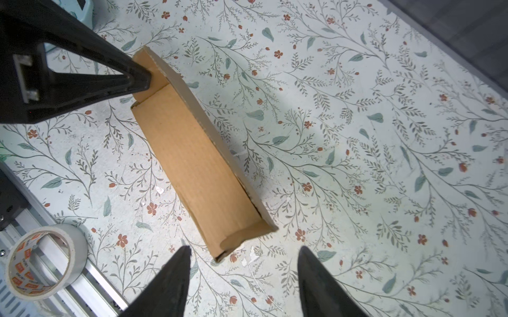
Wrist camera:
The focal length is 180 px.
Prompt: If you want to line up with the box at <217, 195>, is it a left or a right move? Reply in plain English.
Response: For alignment with the box at <217, 195>, the direction of travel is left.

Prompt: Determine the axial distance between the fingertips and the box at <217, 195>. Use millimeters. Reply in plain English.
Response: Measured along the approach axis, the fingertips are short of the box at <217, 195> by 60 millimeters.

